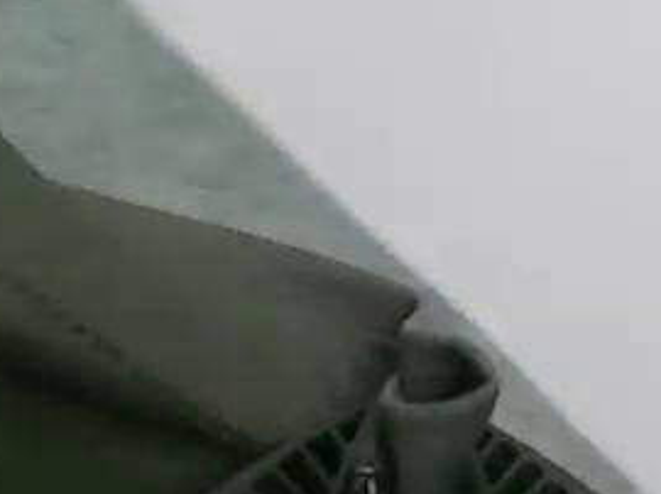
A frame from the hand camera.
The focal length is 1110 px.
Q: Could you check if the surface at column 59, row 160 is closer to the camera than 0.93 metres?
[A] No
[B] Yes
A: B
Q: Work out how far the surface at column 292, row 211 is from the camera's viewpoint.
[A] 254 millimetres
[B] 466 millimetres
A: B
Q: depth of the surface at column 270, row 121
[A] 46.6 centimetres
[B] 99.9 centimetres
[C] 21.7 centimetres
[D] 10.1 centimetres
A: A
